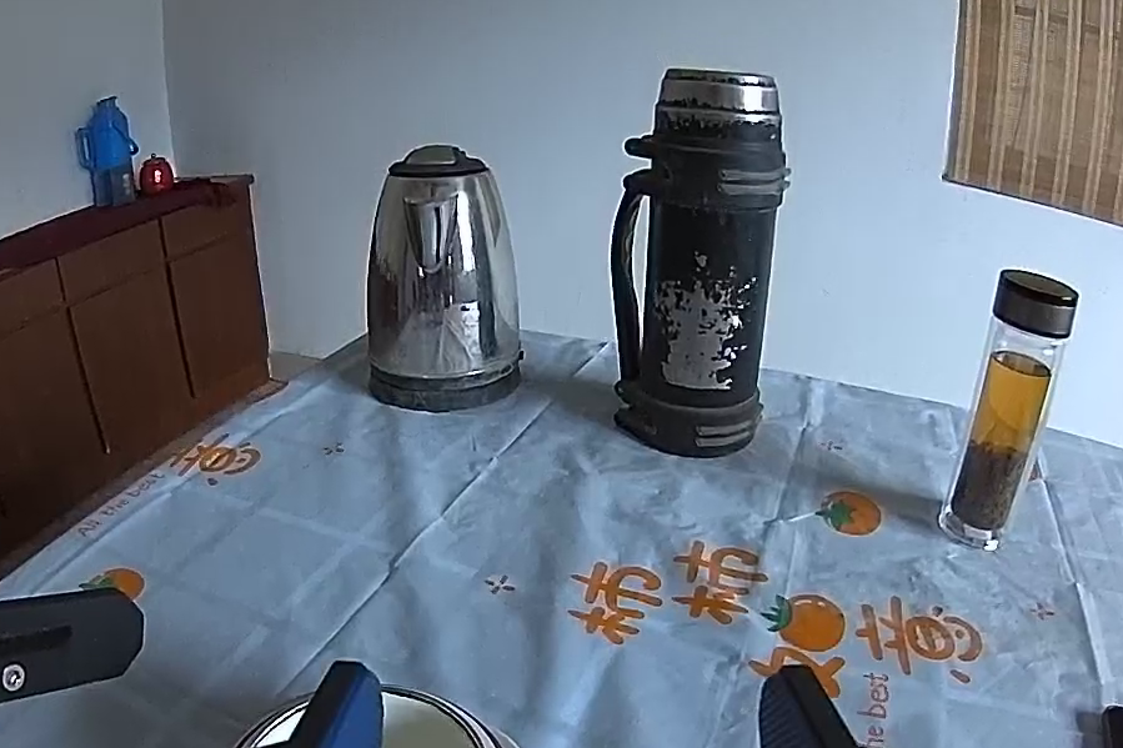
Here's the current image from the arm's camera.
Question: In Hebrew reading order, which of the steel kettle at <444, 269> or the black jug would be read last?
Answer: the steel kettle

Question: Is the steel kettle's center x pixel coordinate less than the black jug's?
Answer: yes

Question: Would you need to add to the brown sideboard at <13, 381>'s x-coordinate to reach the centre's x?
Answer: yes

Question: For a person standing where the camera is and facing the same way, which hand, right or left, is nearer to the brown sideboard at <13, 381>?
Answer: left

